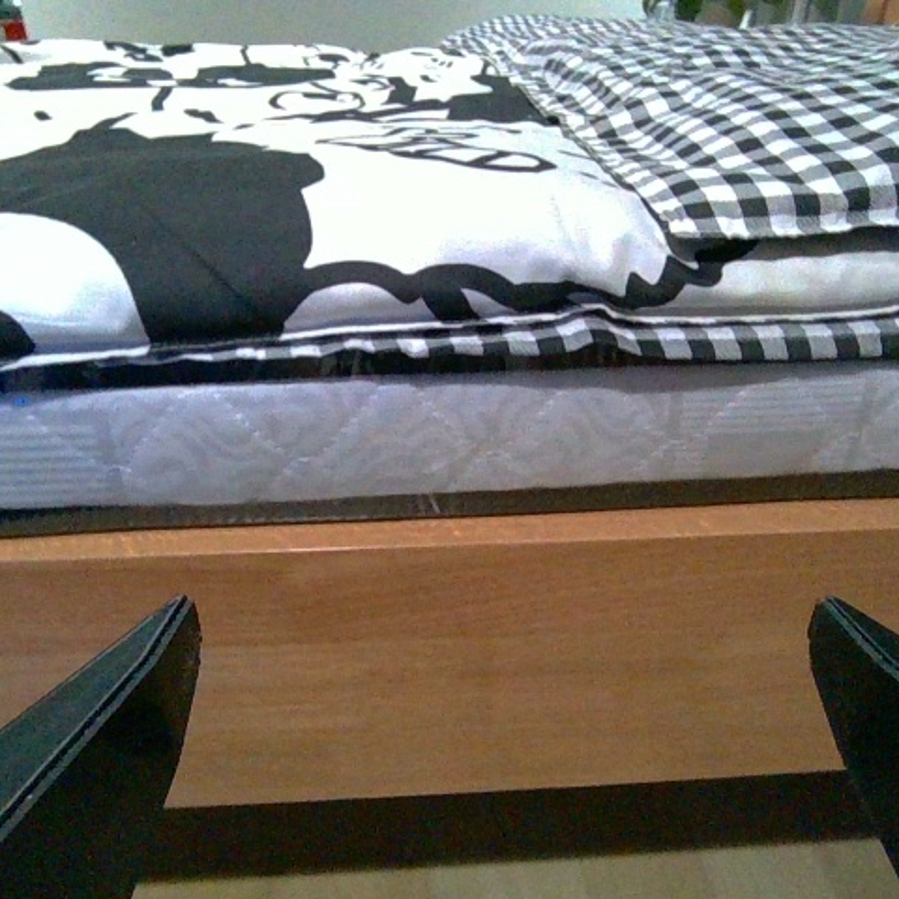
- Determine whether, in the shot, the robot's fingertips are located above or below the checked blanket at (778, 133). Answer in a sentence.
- The robot's fingertips appear below the checked blanket at (778, 133) in the shot.
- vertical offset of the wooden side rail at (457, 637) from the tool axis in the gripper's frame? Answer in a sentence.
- The gripper's vertical error to the wooden side rail at (457, 637), expressed in its own frame, is 15.9 cm down.
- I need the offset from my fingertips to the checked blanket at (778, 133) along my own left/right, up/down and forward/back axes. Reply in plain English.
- 14.4 cm to the right, 2.9 cm up and 28.6 cm forward, relative to the hand.
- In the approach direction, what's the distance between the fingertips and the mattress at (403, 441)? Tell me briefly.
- Approx. 18.7 cm.
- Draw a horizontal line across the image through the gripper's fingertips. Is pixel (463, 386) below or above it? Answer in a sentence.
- In the image, pixel (463, 386) is above the gripper's fingertips.
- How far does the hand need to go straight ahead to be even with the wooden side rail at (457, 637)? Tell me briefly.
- 16.5 cm more.
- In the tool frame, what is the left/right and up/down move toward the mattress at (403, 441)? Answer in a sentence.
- In the tool frame, pointing the fingers straight at the mattress at (403, 441) calls for a shift of 2.2 cm to the left and 7.5 cm down.
